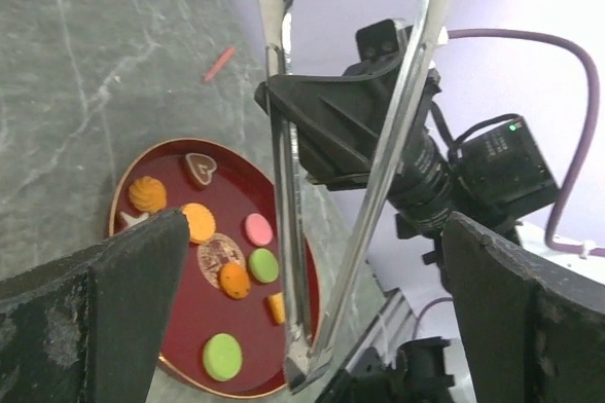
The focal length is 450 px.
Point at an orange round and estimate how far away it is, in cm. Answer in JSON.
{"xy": [234, 278], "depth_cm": 51.0}
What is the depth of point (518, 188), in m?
0.323
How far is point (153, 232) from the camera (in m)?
0.123
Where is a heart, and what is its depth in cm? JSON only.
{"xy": [200, 162], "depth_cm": 55.0}
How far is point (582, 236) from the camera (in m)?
0.695
